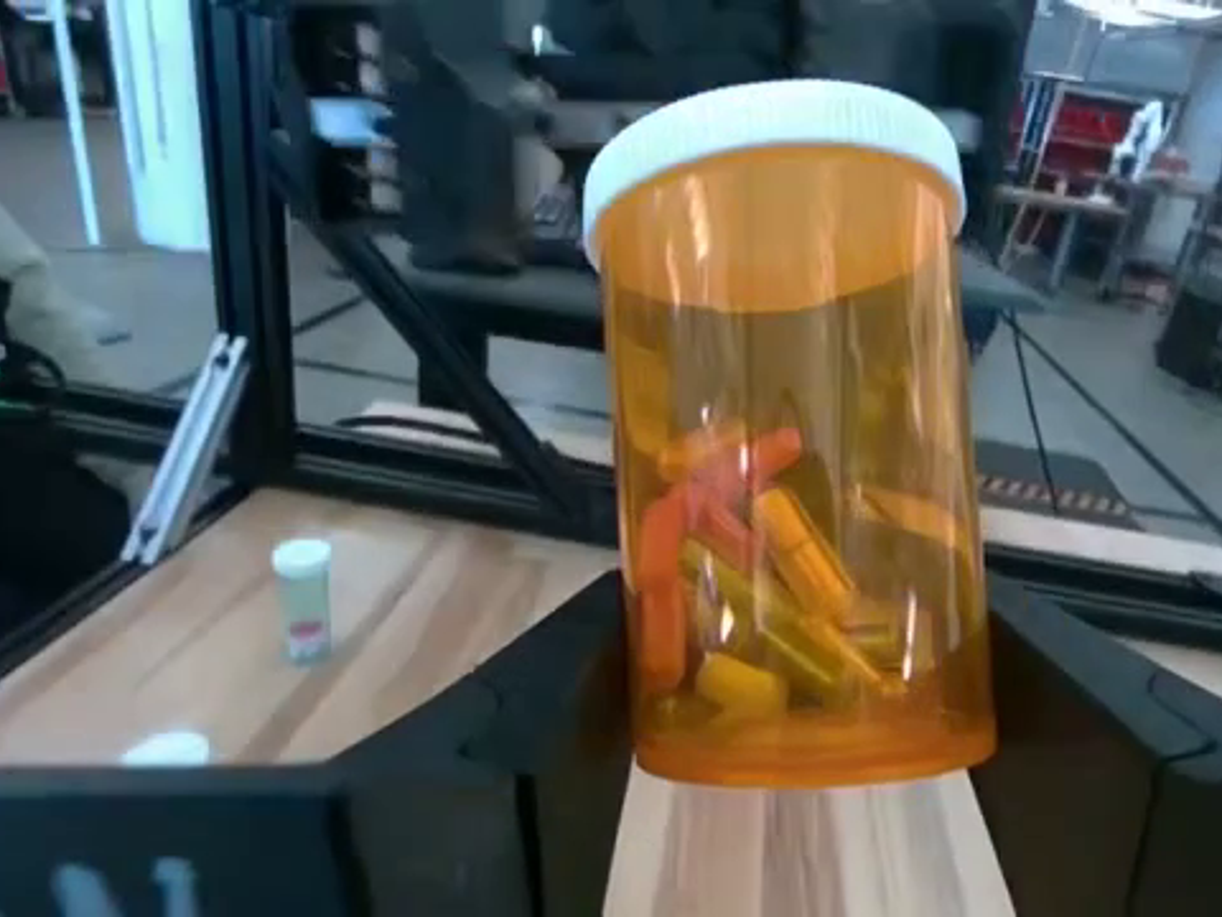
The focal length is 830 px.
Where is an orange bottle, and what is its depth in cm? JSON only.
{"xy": [775, 194], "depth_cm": 8.6}
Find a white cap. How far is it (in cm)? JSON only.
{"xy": [780, 113], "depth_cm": 8.6}
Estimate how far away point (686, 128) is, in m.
0.09
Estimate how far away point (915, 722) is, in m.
0.08
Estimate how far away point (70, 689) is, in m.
0.39
